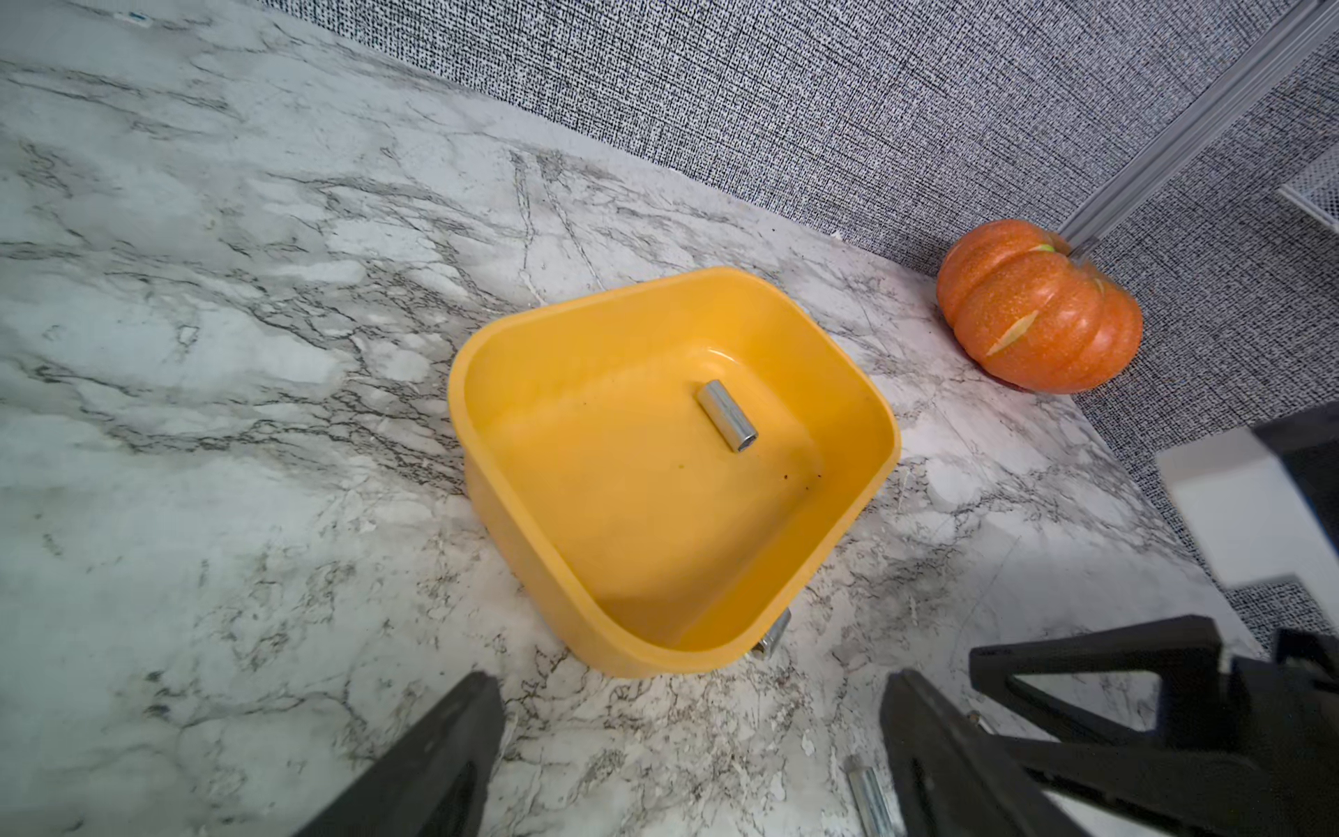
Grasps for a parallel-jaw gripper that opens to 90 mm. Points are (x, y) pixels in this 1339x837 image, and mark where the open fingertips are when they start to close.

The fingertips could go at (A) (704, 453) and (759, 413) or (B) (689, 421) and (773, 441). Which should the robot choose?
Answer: A

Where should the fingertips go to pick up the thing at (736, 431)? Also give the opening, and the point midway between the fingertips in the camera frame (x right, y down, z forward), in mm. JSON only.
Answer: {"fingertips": [[690, 433], [748, 407]], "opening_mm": 56, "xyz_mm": [25, -3, 304]}

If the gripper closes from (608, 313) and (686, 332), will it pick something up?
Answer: No

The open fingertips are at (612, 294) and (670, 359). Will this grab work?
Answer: Yes

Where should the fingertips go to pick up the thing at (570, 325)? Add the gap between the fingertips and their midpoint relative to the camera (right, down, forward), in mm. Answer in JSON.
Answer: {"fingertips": [[765, 502], [830, 617]], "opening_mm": 58, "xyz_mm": [55, 61, 230]}

